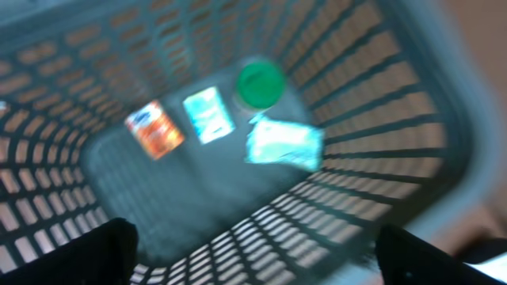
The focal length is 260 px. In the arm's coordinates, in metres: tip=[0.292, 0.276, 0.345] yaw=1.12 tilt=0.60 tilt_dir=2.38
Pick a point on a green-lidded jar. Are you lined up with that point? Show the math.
Green-lidded jar: pixel (261, 79)
Spot straight below the gripper: (213, 185)
Error right in the image ≈ 0.061 m
Error up in the image ≈ 0.153 m
Image right, in the arm's axes = (cos(yaw), sin(yaw)) = (cos(1.12), sin(1.12)) = (0.436, 0.900)
Image up, in the arm's axes = (-sin(yaw), cos(yaw)) = (-0.900, 0.436)
Move = error right × image right + error up × image up = 0.061 × (0.436, 0.900) + 0.153 × (-0.900, 0.436) = (-0.111, 0.122) m
New position = tip + move = (0.292, 0.276) + (-0.111, 0.122) = (0.181, 0.398) m
Distance to move = √((-0.111)² + 0.122²) = 0.165 m
Lined up (within 0.02 m)? 0.165 ≥ 0.02, so no
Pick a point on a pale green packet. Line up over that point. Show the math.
Pale green packet: pixel (283, 142)
Spot straight below the gripper: (213, 185)
Error right in the image ≈ 0.112 m
Error up in the image ≈ 0.072 m
Image right, in the arm's axes = (cos(yaw), sin(yaw)) = (cos(1.12), sin(1.12)) = (0.436, 0.900)
Image up, in the arm's axes = (-sin(yaw), cos(yaw)) = (-0.900, 0.436)
Move = error right × image right + error up × image up = 0.112 × (0.436, 0.900) + 0.072 × (-0.900, 0.436) = (-0.016, 0.132) m
New position = tip + move = (0.292, 0.276) + (-0.016, 0.132) = (0.276, 0.408) m
Distance to move = √((-0.016)² + 0.132²) = 0.133 m
Lined up before moving (within 0.02 m)? 0.133 ≥ 0.02, so no
